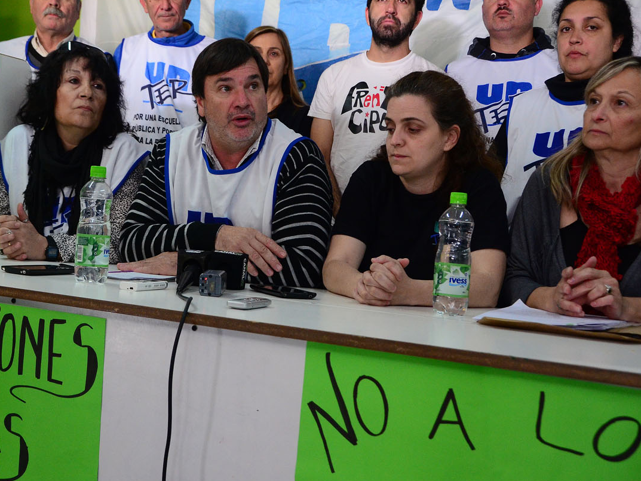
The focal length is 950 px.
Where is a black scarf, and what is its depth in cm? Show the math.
Location: (56, 174)
Endpoints: (37, 231), (85, 137)
Size in the image = sqrt((85 - 37)^2 + (231 - 137)^2) = 106 px
Physical size: about 26.9 cm
Depth = focal length * physical size / size in the image = 950 * 26.9 / 106 = 241.1 cm
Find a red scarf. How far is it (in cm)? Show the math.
Location: (604, 215)
Endpoints: (596, 164), (615, 278)
Size in the image = sqrt((615 - 596)^2 + (278 - 164)^2) = 116 px
Physical size: about 22.6 cm
Depth = focal length * physical size / size in the image = 950 * 22.6 / 116 = 185.1 cm
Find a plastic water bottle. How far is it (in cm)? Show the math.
Location: (453, 259)
Endpoints: (448, 315), (458, 192)
Size in the image = sqrt((458 - 448)^2 + (315 - 192)^2) = 123 px
Physical size: about 22.6 cm
Depth = focal length * physical size / size in the image = 950 * 22.6 / 123 = 174.6 cm
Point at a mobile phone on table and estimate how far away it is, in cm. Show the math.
Location: (38, 269)
Endpoints: (0, 267), (74, 269)
Size in the image = sqrt((74 - 0)^2 + (269 - 267)^2) = 74 px
Physical size: about 14.8 cm
Depth = focal length * physical size / size in the image = 950 * 14.8 / 74 = 190.0 cm
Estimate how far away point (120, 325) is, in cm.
157.5
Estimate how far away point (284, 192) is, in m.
2.116
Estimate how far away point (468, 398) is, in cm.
133.0
